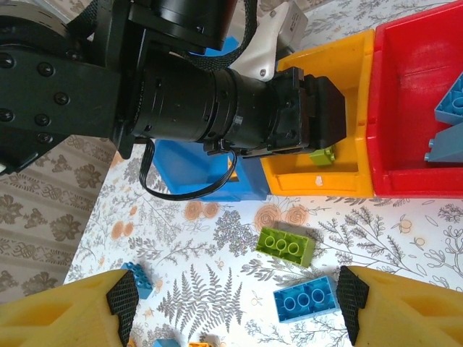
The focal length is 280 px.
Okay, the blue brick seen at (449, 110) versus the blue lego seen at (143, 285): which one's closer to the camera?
The blue brick
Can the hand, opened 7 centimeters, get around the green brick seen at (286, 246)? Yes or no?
Yes
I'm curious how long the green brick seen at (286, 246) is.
6.7 centimeters
